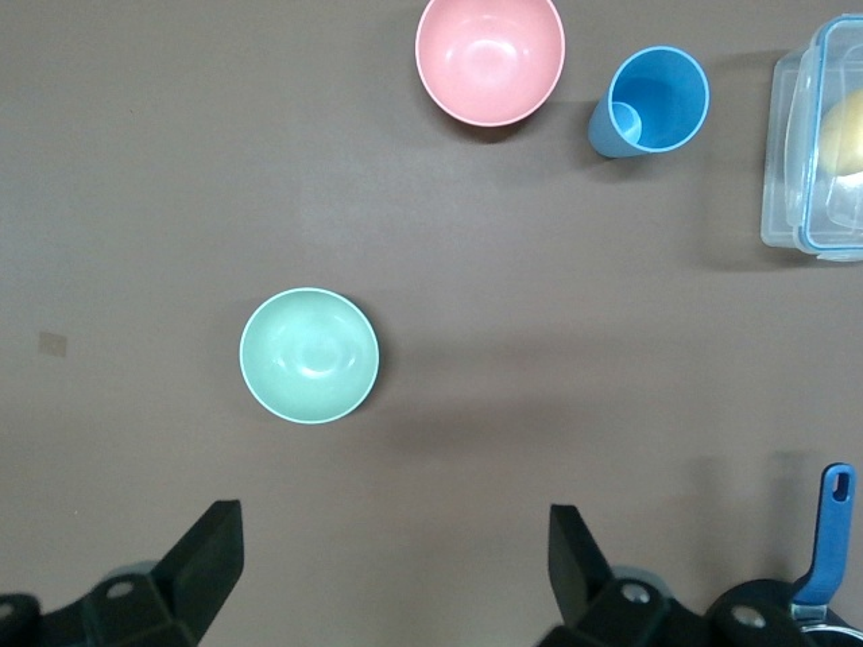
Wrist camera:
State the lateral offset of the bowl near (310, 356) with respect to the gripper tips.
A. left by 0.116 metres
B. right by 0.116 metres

A. left by 0.116 metres

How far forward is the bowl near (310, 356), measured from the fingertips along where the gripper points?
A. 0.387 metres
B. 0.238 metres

A. 0.387 metres

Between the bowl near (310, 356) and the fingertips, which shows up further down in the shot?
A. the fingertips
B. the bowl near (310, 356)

A. the fingertips

